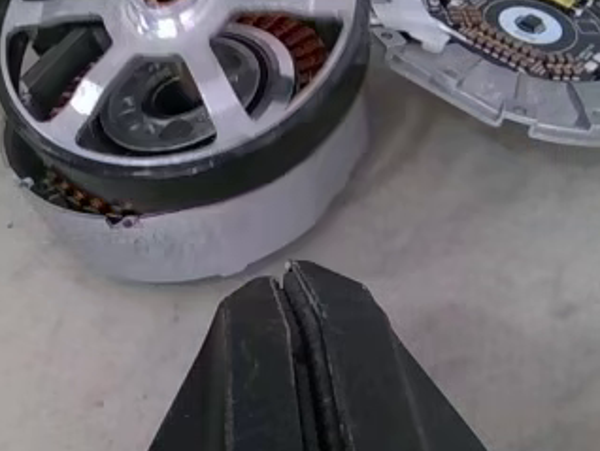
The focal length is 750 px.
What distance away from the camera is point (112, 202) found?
0.478ft

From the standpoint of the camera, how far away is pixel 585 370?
13.9 cm

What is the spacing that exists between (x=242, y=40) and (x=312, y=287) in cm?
8.2

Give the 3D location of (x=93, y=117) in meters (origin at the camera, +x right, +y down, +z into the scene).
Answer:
(-0.041, -0.021, 0.143)

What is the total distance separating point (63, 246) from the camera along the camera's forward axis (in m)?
0.180

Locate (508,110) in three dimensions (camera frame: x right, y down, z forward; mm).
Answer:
(43, -24, 163)

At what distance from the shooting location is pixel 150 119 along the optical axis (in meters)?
0.145

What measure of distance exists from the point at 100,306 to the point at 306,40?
0.244 feet

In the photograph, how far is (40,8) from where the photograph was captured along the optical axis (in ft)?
0.501

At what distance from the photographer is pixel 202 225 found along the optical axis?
0.149 m

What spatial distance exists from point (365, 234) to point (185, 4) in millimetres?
62

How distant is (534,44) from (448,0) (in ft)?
0.080

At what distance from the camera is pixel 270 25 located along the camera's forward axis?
0.504 feet

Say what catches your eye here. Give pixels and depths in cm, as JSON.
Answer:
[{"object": "spoked rotor", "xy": [178, 16], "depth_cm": 14.7}, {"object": "motor housing", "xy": [187, 216], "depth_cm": 14.6}, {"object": "lid", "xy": [546, 27], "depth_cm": 18.2}]

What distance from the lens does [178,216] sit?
0.146m

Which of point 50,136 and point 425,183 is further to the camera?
point 425,183
